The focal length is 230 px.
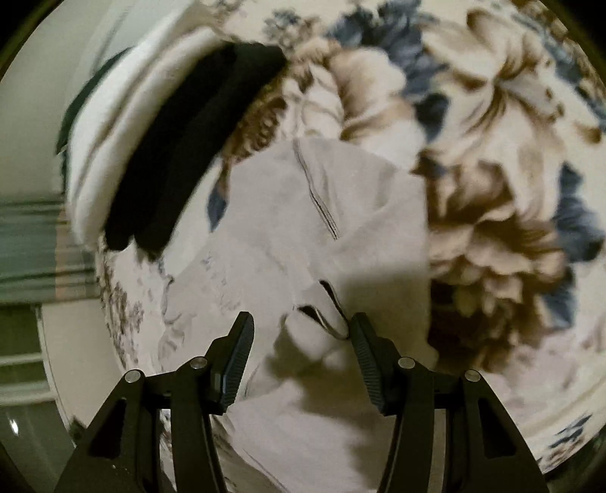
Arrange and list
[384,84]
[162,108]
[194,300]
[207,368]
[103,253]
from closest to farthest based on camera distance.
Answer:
[207,368]
[384,84]
[162,108]
[194,300]
[103,253]

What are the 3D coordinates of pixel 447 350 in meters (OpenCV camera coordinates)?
(0.098, 0.063, 0.125)

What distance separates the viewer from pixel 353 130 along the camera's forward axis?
0.494 ft

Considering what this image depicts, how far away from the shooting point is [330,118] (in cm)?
15.8

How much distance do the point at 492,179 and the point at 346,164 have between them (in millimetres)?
101

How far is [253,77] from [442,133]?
18.3 cm

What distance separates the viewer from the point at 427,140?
124 millimetres

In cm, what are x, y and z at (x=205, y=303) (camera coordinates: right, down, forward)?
(-11.7, 5.7, 26.4)

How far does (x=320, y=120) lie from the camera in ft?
0.533

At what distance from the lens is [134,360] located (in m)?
0.626

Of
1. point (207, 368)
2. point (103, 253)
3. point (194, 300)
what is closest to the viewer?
point (207, 368)

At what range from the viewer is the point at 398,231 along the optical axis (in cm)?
12.5

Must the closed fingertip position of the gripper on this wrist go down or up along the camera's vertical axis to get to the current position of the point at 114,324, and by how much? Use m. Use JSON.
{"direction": "down", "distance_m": 0.277}

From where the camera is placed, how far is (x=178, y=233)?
12.06 inches

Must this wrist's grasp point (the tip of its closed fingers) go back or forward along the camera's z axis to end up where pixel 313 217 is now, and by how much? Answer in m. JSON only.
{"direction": "forward", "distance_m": 0.039}

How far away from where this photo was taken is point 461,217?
0.389 feet

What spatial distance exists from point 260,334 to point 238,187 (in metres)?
0.142

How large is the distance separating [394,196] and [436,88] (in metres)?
0.092

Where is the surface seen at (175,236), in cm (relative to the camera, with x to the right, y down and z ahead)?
(-18.8, -2.9, 31.3)

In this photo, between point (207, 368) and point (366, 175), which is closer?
point (207, 368)

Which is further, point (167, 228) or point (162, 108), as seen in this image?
point (167, 228)

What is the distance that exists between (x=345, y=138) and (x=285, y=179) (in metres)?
0.057

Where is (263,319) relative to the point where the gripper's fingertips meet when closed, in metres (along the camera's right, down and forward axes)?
(-0.036, 0.021, 0.078)

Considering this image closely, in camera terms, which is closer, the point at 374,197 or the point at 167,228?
the point at 374,197

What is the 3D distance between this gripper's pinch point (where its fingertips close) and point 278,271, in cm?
7.0

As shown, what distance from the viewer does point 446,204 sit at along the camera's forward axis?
124 millimetres

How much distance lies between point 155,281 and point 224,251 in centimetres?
25.4
